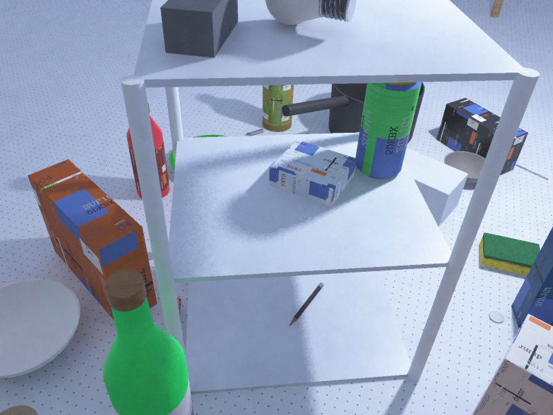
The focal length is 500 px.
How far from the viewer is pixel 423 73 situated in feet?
1.278

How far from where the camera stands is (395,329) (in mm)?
731

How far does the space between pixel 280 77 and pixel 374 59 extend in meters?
0.084

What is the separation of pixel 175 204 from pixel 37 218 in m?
0.431

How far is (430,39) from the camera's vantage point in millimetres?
442

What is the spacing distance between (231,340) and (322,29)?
0.444 m

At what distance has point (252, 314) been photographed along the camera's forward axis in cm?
74.4

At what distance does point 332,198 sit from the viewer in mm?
594

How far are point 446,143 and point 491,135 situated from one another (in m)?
0.123

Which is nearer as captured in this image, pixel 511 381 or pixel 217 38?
pixel 217 38

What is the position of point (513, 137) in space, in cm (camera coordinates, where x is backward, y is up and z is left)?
(-42.8, 6.0, -20.2)

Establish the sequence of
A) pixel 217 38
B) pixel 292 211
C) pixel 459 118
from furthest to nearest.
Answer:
pixel 459 118, pixel 292 211, pixel 217 38

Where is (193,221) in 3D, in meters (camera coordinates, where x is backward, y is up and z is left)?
(-0.573, -0.016, 0.095)

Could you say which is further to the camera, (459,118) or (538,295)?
(459,118)

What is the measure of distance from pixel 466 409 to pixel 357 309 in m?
0.196

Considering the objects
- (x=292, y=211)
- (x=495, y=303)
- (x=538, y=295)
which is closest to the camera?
(x=292, y=211)

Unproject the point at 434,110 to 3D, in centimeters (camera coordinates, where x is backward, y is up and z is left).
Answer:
(-124.5, 24.1, -39.1)

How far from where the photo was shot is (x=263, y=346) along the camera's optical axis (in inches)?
27.66

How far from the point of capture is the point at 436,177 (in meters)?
0.901

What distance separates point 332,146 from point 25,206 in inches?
23.16

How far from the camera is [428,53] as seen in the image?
41.9 cm

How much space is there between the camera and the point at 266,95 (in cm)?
109.8
